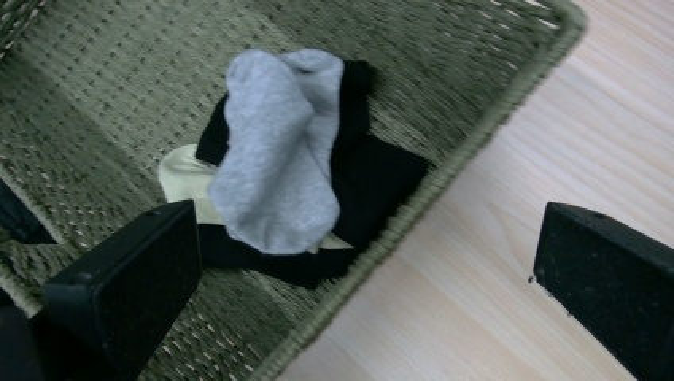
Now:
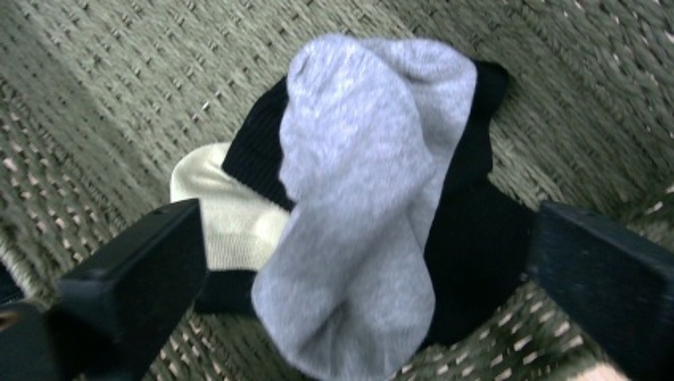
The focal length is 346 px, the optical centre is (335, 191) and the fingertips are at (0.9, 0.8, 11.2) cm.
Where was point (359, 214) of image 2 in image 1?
[265, 135]
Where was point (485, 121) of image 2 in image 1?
[362, 96]
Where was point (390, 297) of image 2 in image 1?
[308, 210]
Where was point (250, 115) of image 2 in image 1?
[211, 118]
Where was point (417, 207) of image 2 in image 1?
[311, 139]
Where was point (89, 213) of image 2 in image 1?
[100, 210]
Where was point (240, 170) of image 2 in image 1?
[207, 154]
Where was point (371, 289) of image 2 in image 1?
[294, 206]
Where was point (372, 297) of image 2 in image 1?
[295, 211]
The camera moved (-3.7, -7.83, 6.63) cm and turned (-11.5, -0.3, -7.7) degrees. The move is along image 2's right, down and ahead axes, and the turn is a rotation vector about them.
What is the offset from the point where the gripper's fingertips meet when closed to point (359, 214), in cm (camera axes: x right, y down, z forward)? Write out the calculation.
Same point in image 1: (265, 135)
Lens distortion: small
Without the rotation = (265, 135) rotated by (11.5, 0.3, 7.7) degrees = (276, 51)
Disparity in y = 51 - 214 = -163 px
Pixels from centre = 51 - 191 = -140 px
Depth = (focal length · move down - pixels from centre · move ahead) / disparity = (346 · (-7.83) - (-140) · 6.63) / (-163) = (-2709.18 - (-928.2)) / (-163) = -1780.98 / (-163) = 10.9 cm
Right of the camera = (x - centre x) · depth / focal length = (359 - 335) · 10.9 / 346 = 0.8 cm
Down from the camera = (y - centre y) · depth / focal length = (214 - 191) · 10.9 / 346 = 0.7 cm
From the fingertips = (right, down, depth) - fingertips = (0.8, 0.7, 10.9) - (0.9, 0.8, 11.2) = (-0.1, -0.1, -0.3) cm
Between the fingers? yes
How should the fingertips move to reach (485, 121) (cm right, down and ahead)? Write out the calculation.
Same point in image 1: (362, 96)
Lens distortion: small
Without the rotation = (362, 96) rotated by (11.5, 0.3, 7.7) degrees = (384, 21)
Disparity in x = 384 - 485 = -101 px
Pixels from centre = 384 - 335 = 49 px
Depth = (focal length · move right - pixels from centre · move ahead) / disparity = (346 · (-3.7) - 49 · 6.63) / (-101) = (-1280.2 - 324.87) / (-101) = -1605.07 / (-101) = 15.9 cm
Right of the camera = (x - centre x) · depth / focal length = (485 - 335) · 15.9 / 346 = 6.9 cm
Down from the camera = (y - centre y) · depth / focal length = (121 - 191) · 15.9 / 346 = -3.2 cm
From the fingertips = (right, down, depth) - fingertips = (6.9, -3.2, 15.9) - (0.9, 0.8, 11.2) = (6.0, -4.0, 4.7) cm
Between the fingers? no
